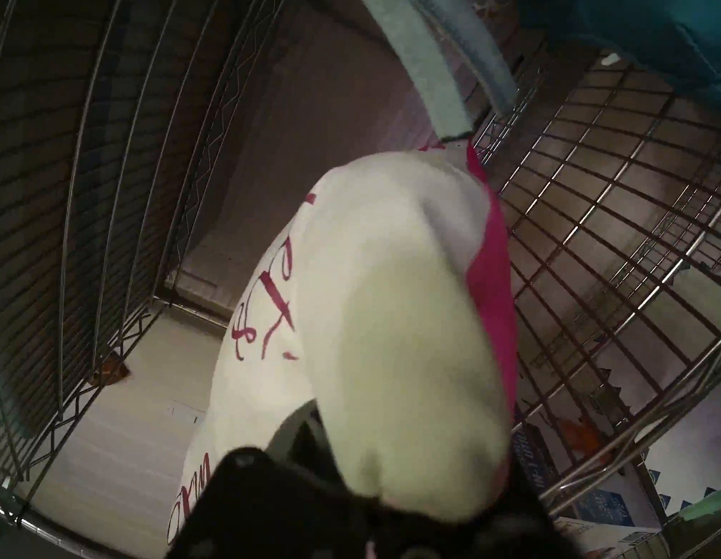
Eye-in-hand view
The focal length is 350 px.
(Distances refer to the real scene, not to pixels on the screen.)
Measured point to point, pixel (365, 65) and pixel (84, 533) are 246 cm apart.
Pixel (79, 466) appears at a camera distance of 112 cm.
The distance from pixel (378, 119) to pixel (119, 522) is 192 cm.
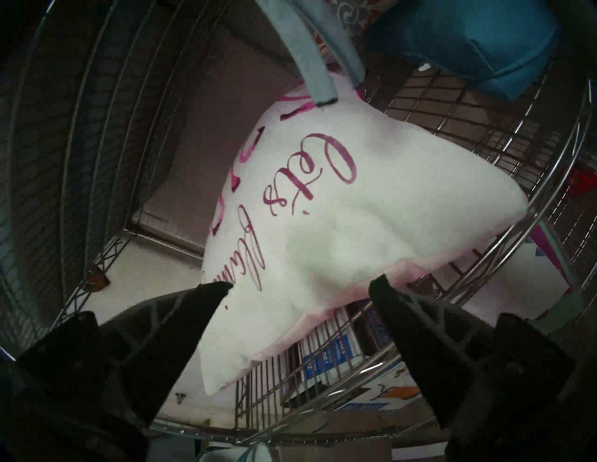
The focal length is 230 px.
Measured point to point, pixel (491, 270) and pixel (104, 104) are 44 cm apart.
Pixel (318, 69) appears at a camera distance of 8 cm.
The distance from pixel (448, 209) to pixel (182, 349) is 15 cm.
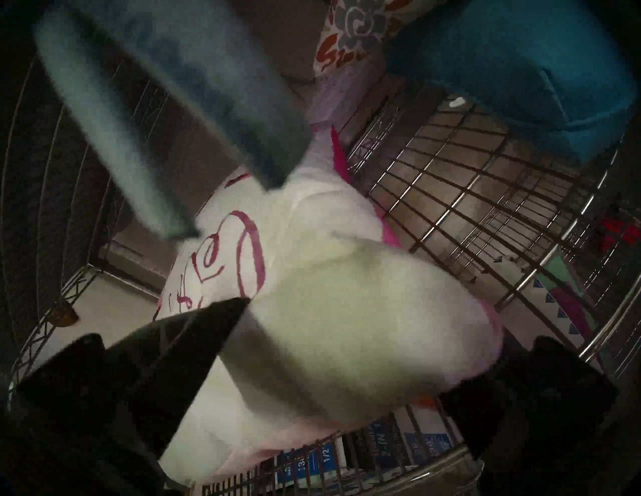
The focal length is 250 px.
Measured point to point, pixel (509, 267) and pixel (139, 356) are 56 cm apart.
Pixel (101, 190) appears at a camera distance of 37 cm.
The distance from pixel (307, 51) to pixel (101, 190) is 49 cm.
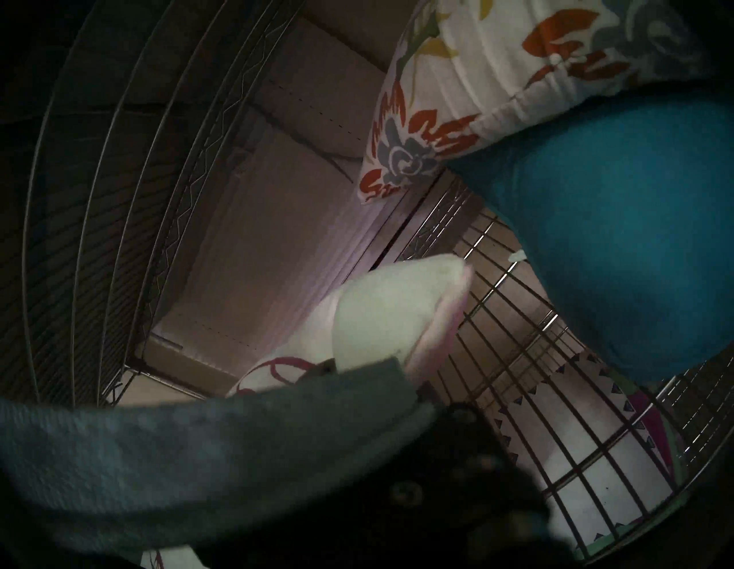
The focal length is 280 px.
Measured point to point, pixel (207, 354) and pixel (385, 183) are 69 cm apart.
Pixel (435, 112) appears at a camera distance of 15 cm.
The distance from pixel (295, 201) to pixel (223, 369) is 50 cm.
